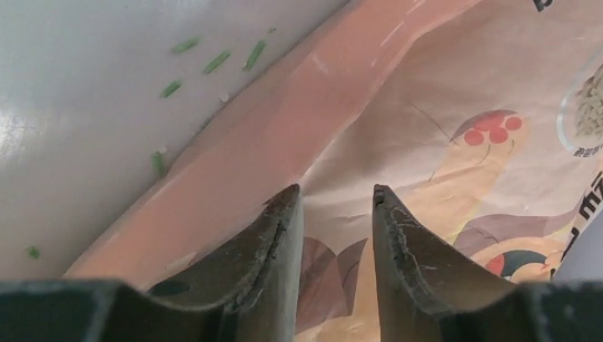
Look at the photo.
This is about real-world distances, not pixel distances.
[request] Can you estimate how far the spot at (130, 178) is from the spot at (30, 267)? Reply in plain English.
[reply] I get 0.035 m.
[request] Compared with the spot at (351, 45), is the spot at (376, 154) closer to the camera? (Y/N)
[reply] N
[request] Is the spot at (225, 7) more distant from the camera than 0.2 m? (Y/N)
[reply] N
[request] Distance of the spot at (144, 185) from the lens? Reply in plain English.
[reply] Close to 0.140 m.
[request] So how far away from us is the spot at (30, 267) in this picture? Reply in plain English.
[reply] Roughly 0.136 m from the viewpoint.
[request] dist the spot at (351, 45) to the spot at (225, 7)? Reply in plain English.
[reply] The distance is about 0.037 m.
[request] How far is the spot at (130, 178) from where the picture was taken? Reply in plain English.
[reply] Somewhere near 0.135 m.
